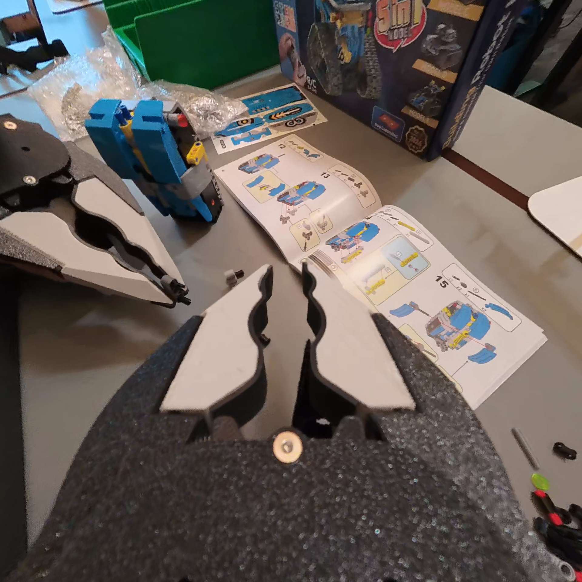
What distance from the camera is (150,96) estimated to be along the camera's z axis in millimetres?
330

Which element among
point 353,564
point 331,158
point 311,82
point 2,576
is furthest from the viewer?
point 311,82

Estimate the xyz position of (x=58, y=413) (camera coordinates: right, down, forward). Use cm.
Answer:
(-18.5, 9.7, 19.5)

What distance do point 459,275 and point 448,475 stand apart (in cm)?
21.9

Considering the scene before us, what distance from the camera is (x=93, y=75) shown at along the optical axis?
37.3cm

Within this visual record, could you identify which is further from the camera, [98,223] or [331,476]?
[98,223]

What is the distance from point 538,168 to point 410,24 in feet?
0.707

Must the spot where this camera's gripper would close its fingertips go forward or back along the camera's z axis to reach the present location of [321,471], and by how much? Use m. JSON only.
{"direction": "back", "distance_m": 0.104}

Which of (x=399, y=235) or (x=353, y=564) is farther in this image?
(x=399, y=235)

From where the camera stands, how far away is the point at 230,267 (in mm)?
252

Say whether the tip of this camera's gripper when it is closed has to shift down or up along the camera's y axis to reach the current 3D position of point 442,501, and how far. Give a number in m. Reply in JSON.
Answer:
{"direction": "down", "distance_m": 0.053}

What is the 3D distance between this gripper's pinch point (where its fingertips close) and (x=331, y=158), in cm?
21.6

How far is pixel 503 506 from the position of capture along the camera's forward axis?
0.046 meters

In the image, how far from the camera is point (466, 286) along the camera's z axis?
0.721 feet

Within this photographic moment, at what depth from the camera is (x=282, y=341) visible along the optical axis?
0.696 ft

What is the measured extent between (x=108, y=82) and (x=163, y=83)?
0.098 metres

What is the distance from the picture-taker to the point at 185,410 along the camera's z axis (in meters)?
0.063

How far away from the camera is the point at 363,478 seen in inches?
1.84

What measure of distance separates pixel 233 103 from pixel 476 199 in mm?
338

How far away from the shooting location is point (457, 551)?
39 mm

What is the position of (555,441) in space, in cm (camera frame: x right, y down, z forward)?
(18.1, 10.3, 16.7)

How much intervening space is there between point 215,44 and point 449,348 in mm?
527

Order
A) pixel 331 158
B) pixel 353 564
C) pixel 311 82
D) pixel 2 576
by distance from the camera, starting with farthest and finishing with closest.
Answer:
pixel 311 82
pixel 331 158
pixel 2 576
pixel 353 564

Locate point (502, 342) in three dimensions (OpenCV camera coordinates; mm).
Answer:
(171, 41, 197)

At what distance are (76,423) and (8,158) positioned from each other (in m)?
0.189

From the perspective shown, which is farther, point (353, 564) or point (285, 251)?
point (285, 251)

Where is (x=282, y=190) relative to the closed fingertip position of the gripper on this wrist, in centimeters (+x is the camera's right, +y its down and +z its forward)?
(-0.8, -10.1, 12.8)
